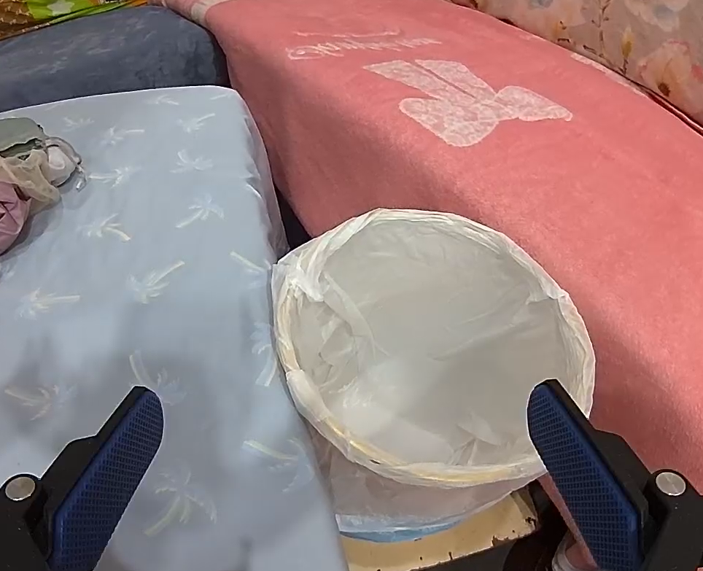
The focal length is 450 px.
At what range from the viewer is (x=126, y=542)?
20.6cm

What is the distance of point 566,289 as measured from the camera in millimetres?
359

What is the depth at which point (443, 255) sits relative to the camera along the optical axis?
430mm

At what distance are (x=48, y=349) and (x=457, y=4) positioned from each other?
1.25 metres

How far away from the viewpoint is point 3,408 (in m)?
0.24

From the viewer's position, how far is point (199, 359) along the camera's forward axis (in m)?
0.29

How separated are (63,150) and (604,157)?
63.5 centimetres

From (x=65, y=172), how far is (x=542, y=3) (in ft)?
3.38

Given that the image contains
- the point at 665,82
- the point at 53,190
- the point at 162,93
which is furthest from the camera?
the point at 665,82

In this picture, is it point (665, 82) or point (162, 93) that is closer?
point (162, 93)

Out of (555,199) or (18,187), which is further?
(555,199)

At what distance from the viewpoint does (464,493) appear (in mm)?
270

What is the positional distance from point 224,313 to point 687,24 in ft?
3.11

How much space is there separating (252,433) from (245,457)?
1.7 centimetres

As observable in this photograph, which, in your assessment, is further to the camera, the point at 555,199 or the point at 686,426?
the point at 555,199

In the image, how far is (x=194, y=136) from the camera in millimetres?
485

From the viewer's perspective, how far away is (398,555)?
0.42 meters

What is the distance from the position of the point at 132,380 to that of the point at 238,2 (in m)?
0.80

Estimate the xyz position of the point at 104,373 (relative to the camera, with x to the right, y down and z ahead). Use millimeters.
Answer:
(-170, 62, 275)

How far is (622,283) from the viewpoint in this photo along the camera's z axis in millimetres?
352

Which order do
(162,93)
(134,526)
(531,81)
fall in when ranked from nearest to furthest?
(134,526) → (162,93) → (531,81)

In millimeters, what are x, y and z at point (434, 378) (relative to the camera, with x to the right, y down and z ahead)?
(95, 107, 506)

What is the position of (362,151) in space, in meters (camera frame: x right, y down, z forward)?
(0.013, -0.156, 0.511)
